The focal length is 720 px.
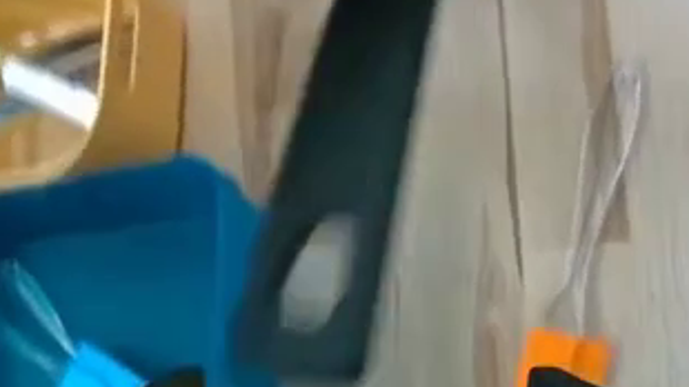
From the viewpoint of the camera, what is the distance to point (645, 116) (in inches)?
12.23

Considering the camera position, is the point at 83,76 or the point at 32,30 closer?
the point at 83,76

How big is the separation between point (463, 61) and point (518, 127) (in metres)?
0.04

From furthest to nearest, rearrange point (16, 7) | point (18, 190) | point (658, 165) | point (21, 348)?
point (16, 7), point (21, 348), point (18, 190), point (658, 165)

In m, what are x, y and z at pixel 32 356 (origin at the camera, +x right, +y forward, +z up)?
(-0.178, 0.393, -0.093)

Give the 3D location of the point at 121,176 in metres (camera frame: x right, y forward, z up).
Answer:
(-0.104, 0.330, 0.007)

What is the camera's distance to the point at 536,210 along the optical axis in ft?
1.04

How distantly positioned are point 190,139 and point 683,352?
263mm

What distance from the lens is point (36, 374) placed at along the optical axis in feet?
1.29

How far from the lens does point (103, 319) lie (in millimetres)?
386

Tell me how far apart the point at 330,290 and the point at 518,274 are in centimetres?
8.8

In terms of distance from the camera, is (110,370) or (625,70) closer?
(625,70)

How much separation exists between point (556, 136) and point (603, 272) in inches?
2.47

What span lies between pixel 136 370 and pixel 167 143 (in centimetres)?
12.2

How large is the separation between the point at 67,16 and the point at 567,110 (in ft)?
0.99

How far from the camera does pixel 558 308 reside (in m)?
0.30

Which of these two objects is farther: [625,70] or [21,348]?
[21,348]

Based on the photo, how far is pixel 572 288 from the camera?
0.30 meters

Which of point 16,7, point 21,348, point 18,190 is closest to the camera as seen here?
point 18,190

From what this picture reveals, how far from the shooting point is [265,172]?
0.37 meters

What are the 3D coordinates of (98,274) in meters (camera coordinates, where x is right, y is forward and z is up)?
(-0.138, 0.395, -0.046)

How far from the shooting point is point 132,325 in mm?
378

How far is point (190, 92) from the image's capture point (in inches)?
16.00
